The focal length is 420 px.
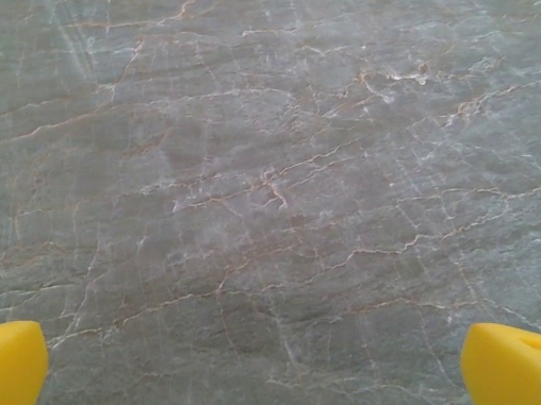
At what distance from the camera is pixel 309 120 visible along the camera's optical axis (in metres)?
0.217

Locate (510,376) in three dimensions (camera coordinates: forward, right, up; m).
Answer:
(0.082, 0.045, -0.033)

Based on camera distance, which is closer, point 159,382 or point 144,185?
point 159,382

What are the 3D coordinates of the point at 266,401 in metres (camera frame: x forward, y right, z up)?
(0.143, -0.001, -0.067)

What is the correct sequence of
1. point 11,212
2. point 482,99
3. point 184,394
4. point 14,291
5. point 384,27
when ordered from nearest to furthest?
point 184,394
point 14,291
point 11,212
point 482,99
point 384,27

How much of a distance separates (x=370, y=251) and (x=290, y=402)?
6.6 cm

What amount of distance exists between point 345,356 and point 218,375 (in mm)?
45

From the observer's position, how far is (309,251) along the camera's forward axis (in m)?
0.175

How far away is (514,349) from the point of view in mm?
81

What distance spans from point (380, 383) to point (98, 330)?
0.104m

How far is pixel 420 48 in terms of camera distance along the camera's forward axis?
0.817ft

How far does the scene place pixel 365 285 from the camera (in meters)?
0.166

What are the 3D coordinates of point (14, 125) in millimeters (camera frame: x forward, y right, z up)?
(220, -140, 42)

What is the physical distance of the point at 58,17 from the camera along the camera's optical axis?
0.279 meters

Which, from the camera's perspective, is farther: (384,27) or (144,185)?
(384,27)

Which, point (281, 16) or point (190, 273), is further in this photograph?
point (281, 16)

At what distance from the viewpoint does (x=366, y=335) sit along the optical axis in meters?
0.156

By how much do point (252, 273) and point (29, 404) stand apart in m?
0.094

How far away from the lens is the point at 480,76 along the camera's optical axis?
0.234m

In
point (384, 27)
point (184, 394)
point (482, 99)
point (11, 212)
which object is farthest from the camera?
point (384, 27)

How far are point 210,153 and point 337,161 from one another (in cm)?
6.2

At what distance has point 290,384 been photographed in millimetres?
146

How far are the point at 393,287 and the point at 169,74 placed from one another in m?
0.169
